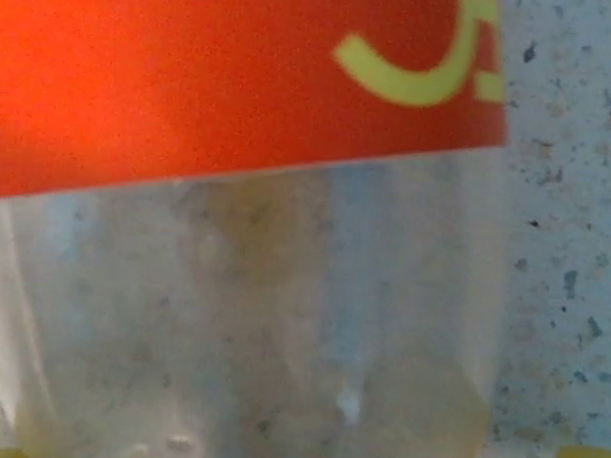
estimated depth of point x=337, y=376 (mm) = 81
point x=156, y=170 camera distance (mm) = 40
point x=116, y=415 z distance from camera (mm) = 78
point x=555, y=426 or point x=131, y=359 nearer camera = point x=131, y=359
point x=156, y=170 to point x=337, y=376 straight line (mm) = 49
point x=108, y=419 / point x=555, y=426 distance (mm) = 72
